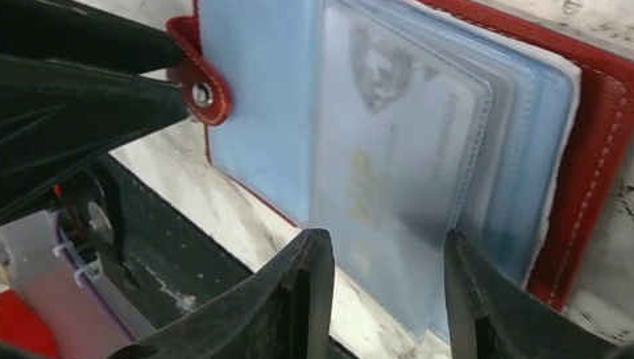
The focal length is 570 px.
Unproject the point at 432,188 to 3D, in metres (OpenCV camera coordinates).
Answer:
(0.031, 0.002, 0.149)

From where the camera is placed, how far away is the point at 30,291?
0.726m

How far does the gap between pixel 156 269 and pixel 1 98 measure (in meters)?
0.213

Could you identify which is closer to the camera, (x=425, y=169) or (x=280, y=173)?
(x=425, y=169)

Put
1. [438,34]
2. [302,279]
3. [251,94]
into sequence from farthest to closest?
1. [251,94]
2. [438,34]
3. [302,279]

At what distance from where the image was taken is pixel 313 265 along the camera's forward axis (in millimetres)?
117

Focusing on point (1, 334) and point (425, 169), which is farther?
point (1, 334)

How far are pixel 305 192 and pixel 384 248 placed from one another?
0.038m

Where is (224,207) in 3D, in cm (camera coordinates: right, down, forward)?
(-4.1, 1.3, 27.2)

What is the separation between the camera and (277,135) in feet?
0.655

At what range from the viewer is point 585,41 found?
0.113 metres

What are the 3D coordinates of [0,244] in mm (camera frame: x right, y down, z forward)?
(-362, 75, 725)

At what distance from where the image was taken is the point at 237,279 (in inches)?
11.56

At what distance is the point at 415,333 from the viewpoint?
181 mm

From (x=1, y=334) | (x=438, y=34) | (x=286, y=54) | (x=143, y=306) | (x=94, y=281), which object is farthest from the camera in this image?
(x=1, y=334)

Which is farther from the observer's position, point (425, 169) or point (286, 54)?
point (286, 54)

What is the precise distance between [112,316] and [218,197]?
258mm

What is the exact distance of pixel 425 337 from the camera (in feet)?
0.642

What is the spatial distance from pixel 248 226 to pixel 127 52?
91 mm

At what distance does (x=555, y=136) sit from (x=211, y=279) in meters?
0.235

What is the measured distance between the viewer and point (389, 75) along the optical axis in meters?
0.147

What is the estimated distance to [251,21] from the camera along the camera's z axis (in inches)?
7.36

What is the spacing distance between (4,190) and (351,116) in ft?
0.383
